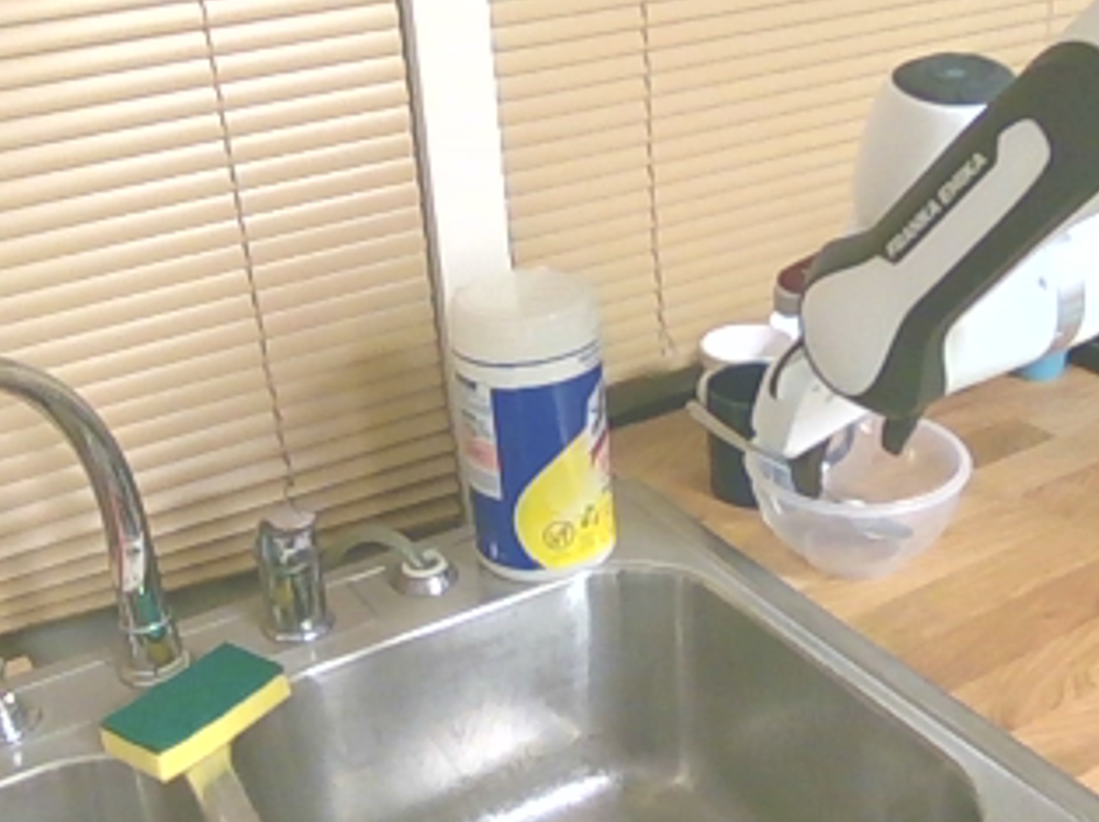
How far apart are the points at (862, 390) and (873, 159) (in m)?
0.15
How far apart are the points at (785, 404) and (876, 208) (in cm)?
14.0
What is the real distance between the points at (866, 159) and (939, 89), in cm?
6.2
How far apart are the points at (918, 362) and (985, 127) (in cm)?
13.1
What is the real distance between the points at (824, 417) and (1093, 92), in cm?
36.2
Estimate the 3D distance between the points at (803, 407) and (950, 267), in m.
0.23
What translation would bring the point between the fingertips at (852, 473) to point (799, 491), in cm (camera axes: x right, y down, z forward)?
-4.3, 1.1, -2.4
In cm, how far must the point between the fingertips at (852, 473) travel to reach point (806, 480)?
6.1
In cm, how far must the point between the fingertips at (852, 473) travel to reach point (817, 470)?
8.0
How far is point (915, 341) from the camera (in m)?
0.68
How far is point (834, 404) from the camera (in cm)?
88.4
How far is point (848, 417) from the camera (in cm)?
90.8
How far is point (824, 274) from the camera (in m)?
0.72
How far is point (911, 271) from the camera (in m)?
0.67
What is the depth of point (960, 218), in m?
0.63
